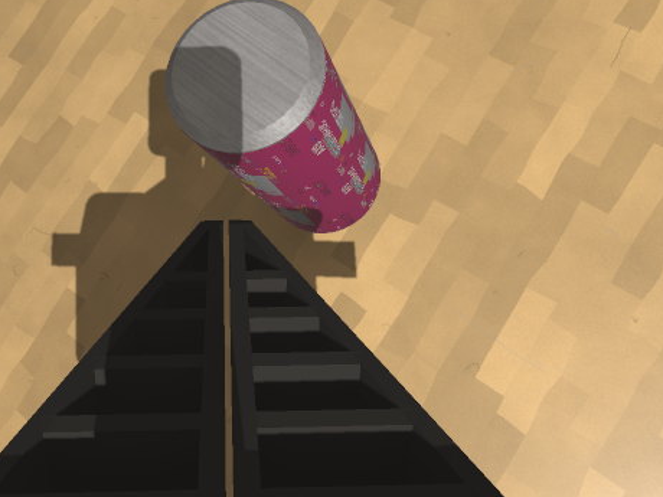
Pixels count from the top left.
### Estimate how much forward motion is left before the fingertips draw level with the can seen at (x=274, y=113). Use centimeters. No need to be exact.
10cm ahead.

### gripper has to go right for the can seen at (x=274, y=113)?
yep

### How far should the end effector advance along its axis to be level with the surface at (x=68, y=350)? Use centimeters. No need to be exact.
Roughly 19cm ahead of the tips.

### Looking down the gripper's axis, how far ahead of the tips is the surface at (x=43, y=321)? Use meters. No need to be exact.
Around 0.20m forward.

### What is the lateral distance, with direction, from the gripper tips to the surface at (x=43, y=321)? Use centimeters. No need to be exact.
9cm to the left, more or less.

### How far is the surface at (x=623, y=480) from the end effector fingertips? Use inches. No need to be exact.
Approximately 9in.

